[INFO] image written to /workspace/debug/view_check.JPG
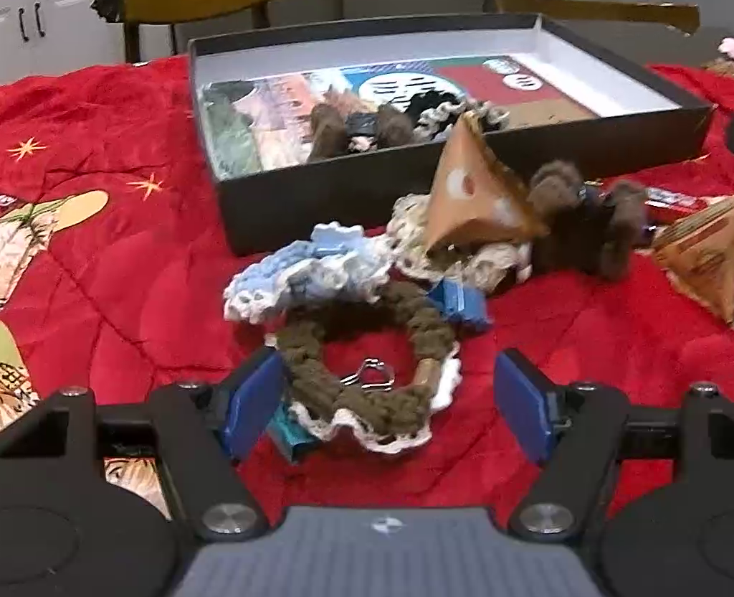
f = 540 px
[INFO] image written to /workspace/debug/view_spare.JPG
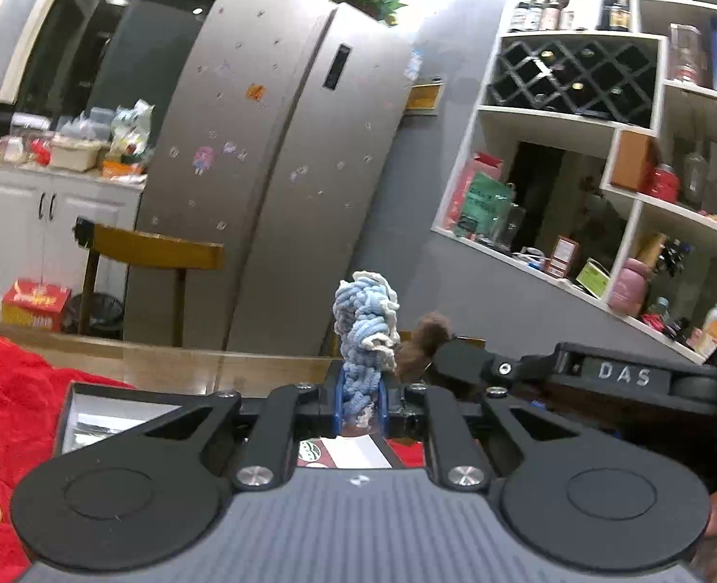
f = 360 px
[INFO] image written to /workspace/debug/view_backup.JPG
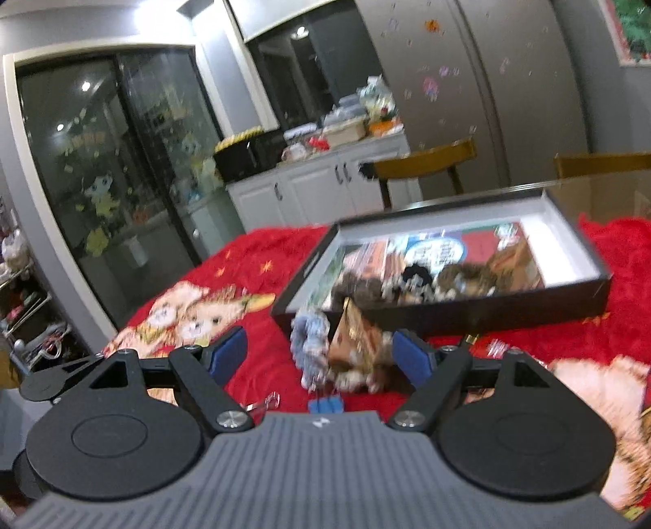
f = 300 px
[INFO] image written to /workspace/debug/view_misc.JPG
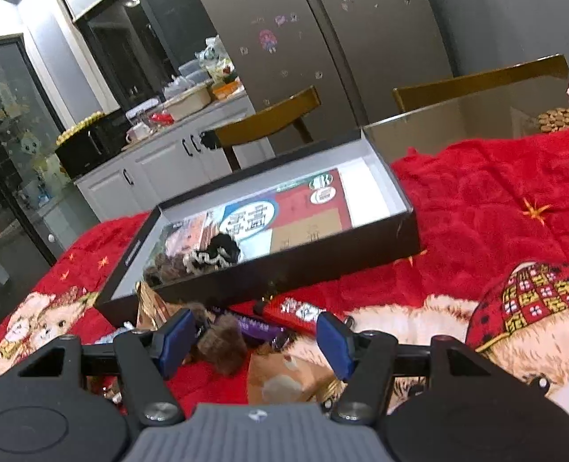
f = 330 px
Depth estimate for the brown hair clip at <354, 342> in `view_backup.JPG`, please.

around 8.5 inches

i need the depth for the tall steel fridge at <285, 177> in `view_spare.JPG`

around 49.8 inches

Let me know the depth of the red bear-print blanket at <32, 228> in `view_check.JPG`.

around 10.0 inches

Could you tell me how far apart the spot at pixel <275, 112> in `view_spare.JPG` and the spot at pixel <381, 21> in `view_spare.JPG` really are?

around 27.7 inches

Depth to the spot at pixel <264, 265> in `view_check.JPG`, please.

around 7.9 inches

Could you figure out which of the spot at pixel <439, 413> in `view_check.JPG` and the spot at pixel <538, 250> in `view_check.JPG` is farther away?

the spot at pixel <538, 250> in `view_check.JPG`

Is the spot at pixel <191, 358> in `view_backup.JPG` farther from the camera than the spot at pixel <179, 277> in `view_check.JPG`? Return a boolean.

false

